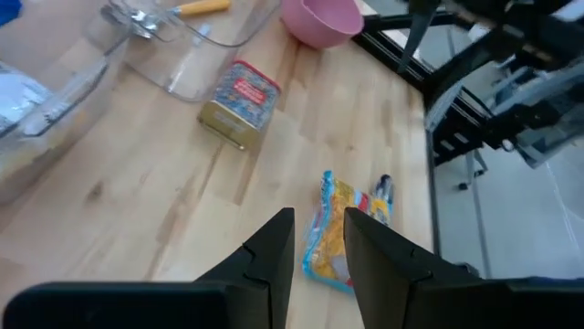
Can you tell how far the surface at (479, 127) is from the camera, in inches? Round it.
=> It's about 28 in away.
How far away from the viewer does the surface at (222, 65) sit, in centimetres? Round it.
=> Depth: 39 cm.
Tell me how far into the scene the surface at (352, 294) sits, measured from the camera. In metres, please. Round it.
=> The surface at (352, 294) sits about 0.35 m away.
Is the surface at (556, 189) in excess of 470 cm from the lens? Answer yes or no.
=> No
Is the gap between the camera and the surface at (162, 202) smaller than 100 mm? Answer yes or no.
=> No
